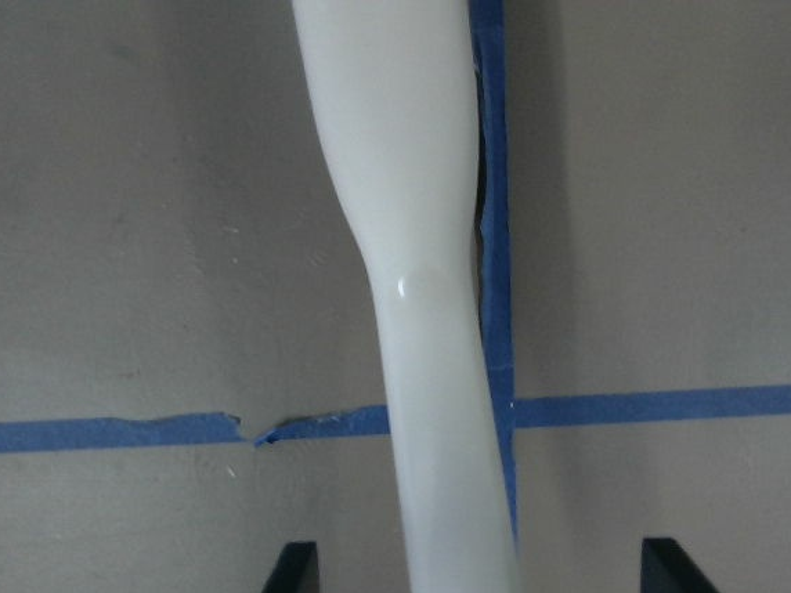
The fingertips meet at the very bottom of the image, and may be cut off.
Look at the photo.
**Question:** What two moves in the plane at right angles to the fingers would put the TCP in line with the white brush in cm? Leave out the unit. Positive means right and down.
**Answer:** (-2.1, -12.0)

